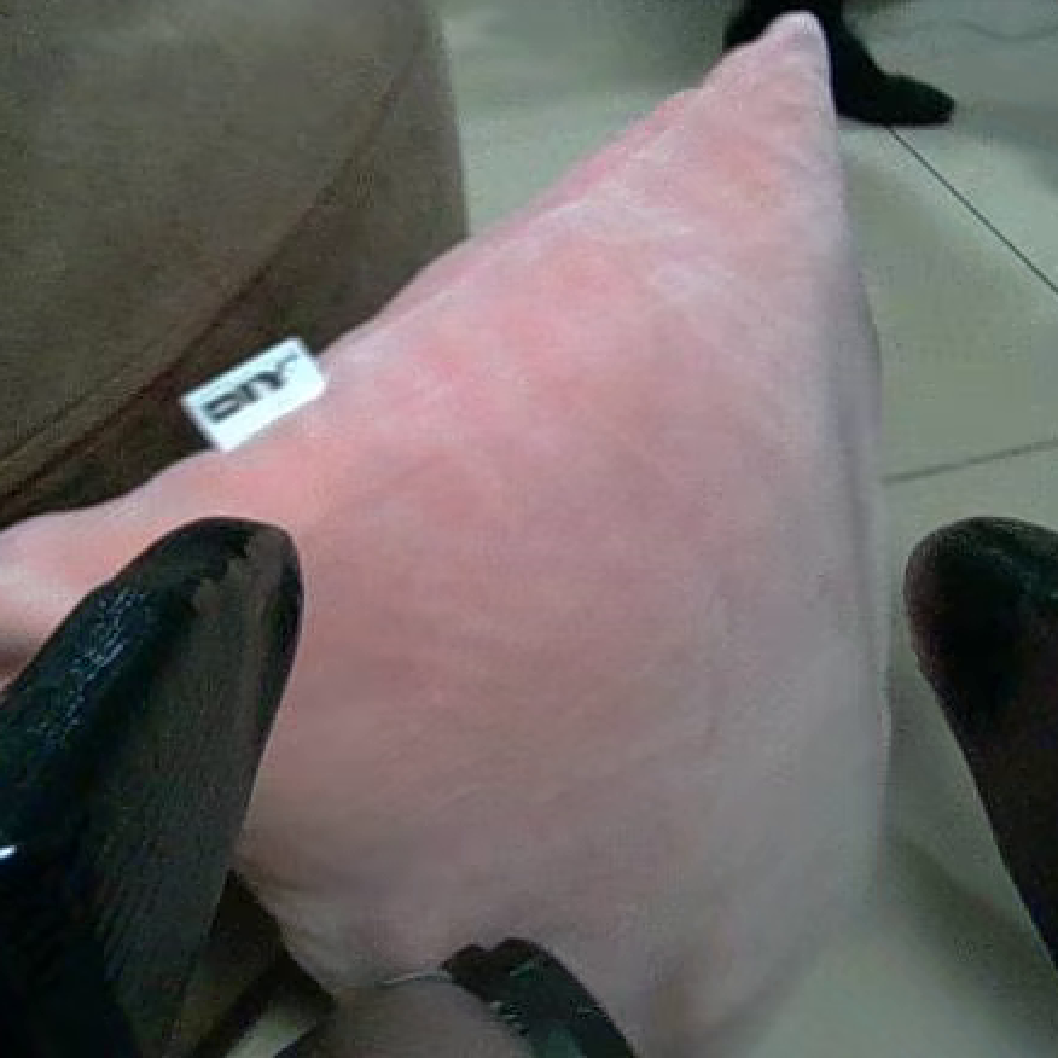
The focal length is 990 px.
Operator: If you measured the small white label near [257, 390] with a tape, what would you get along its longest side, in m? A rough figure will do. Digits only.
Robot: 0.03
